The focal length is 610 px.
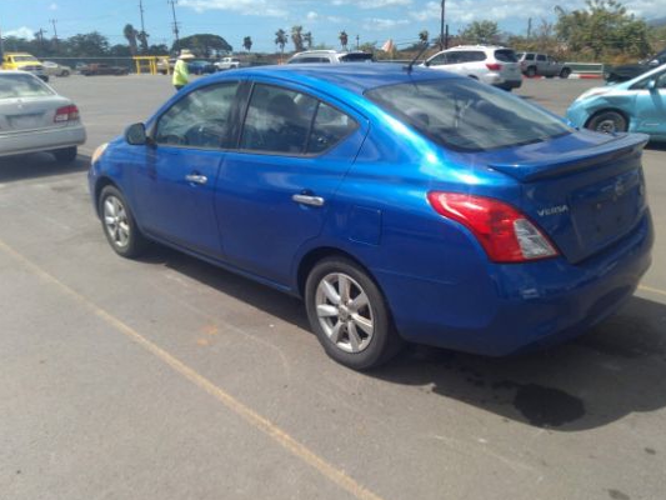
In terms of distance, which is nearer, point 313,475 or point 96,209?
point 313,475

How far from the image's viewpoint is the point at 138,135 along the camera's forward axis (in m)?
4.73

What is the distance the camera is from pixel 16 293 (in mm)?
4834

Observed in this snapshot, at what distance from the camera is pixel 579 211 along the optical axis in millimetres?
2908

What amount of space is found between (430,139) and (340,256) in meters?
0.79

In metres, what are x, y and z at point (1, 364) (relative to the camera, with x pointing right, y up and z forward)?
(-1.96, -0.68, 3.73)

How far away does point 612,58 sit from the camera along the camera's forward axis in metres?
43.9

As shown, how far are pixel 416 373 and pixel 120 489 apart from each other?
1.61 m

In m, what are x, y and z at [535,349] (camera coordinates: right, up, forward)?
(0.97, -0.47, 2.90)

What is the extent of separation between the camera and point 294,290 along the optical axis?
3736mm

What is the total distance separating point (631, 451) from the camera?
2677mm

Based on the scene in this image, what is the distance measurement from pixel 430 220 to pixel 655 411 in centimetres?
146

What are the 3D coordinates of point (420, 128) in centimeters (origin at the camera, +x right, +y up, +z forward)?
(45, 63, 314)

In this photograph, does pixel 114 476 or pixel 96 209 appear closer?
pixel 114 476

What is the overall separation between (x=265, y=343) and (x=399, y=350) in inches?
36.9

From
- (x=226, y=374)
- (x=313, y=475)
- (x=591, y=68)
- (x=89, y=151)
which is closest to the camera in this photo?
(x=313, y=475)

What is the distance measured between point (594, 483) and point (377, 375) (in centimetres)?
125

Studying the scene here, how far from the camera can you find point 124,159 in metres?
5.00

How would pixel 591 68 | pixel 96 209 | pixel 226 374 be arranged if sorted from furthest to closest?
pixel 591 68, pixel 96 209, pixel 226 374

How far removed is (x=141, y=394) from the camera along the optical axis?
3339mm

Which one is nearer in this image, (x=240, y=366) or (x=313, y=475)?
(x=313, y=475)

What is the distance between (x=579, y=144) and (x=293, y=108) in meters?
1.66

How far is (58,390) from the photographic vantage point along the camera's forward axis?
3408 millimetres
